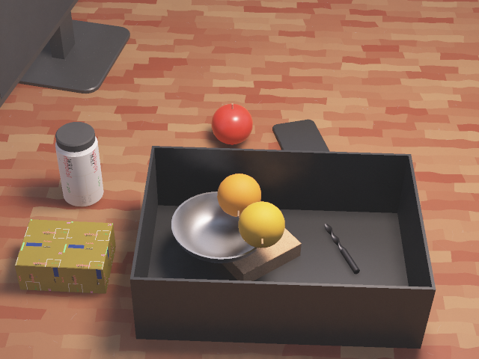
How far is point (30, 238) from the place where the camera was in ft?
3.982

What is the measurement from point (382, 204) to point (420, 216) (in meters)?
0.163

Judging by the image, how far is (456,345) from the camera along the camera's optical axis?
3.783 ft

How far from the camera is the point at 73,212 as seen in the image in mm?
1328

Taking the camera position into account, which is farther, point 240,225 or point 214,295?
point 240,225

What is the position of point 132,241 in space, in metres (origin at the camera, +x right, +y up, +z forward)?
(-0.159, -0.093, 1.284)

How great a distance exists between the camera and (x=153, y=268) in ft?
4.072

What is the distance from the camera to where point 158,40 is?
1692 mm

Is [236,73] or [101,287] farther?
[236,73]

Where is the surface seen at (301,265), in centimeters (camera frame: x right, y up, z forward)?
(9.0, -12.6, 125.0)

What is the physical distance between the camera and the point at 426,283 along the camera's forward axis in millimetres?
1102

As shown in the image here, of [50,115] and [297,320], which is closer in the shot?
[297,320]

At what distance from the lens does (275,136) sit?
1.475 metres

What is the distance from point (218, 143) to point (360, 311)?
465 millimetres

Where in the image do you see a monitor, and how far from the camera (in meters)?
[65,54], 1.620 meters

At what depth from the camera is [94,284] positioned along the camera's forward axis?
3.923 feet

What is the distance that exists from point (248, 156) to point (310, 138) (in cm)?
22.3

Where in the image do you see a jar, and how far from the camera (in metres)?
(78, 164), 1.273 metres

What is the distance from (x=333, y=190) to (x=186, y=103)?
36.5cm
